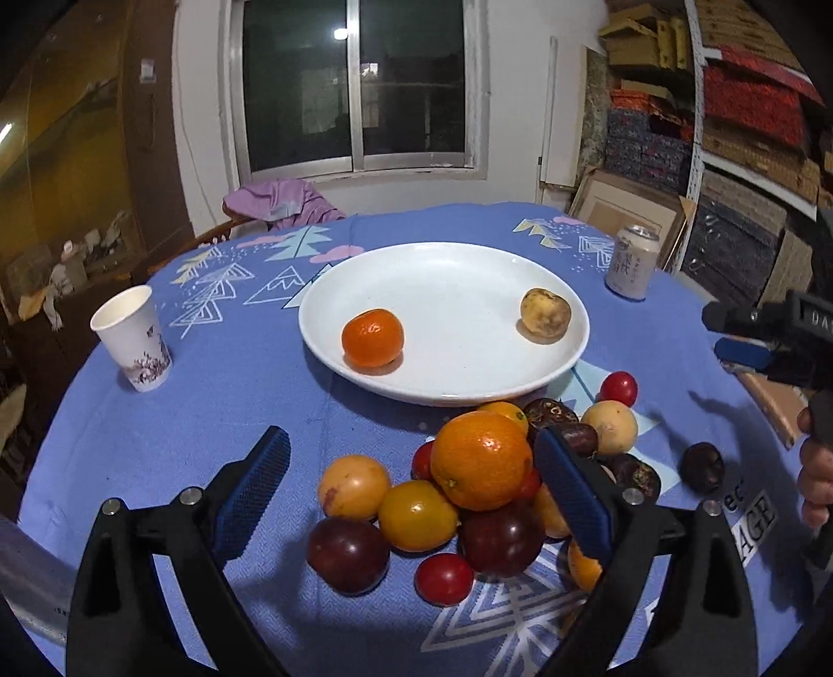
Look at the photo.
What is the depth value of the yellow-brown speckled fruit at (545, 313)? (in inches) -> Roughly 9.6 in.
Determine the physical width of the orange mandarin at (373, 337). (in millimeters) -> About 45 mm, judging by the image.
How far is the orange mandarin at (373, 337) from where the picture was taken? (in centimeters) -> About 21.8 cm.
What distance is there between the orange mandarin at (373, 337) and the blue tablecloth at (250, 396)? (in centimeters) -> About 11.4 cm.
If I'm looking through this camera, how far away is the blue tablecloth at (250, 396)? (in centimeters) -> Close to 23.1 cm.
